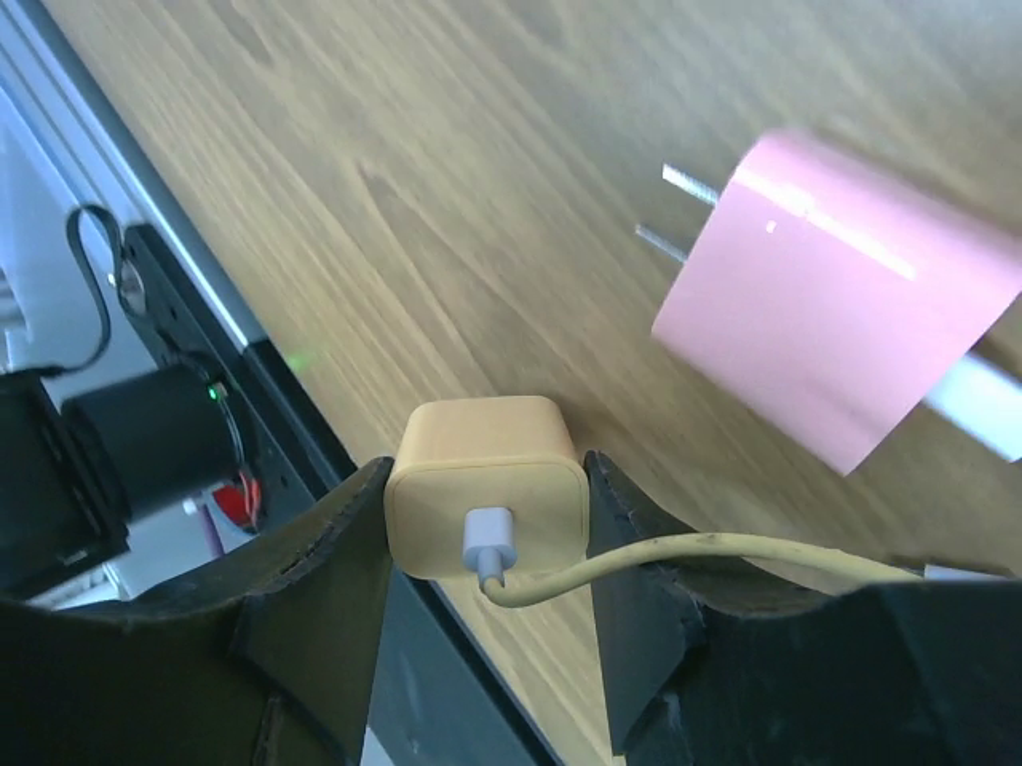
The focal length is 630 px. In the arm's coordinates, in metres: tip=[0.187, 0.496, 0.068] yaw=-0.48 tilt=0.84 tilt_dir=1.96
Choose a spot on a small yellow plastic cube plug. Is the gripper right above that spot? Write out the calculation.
Small yellow plastic cube plug: at (473, 455)
Spot straight below the gripper: (492, 469)
Offset right in the picture ≈ 0.006 m (as if seen from straight overhead; perspective puts the point's pixel left of the landing spot)
Offset up in the picture ≈ 0.010 m
Picture right, in the arm's axes = (cos(yaw), sin(yaw)) = (cos(-0.48), sin(-0.48)) = (0.887, -0.462)
Picture up, in the arm's axes = (-sin(yaw), cos(yaw)) = (0.462, 0.887)
Move = offset right × picture right + offset up × picture up = 0.006 × (0.887, -0.462) + 0.010 × (0.462, 0.887) = (0.010, 0.006) m
Target = tip + move = (0.187, 0.496) + (0.010, 0.006) = (0.197, 0.502) m
Distance to move = √(0.010² + 0.006²) = 0.012 m
Lined up (within 0.02 m)? 0.012 < 0.02, so yes
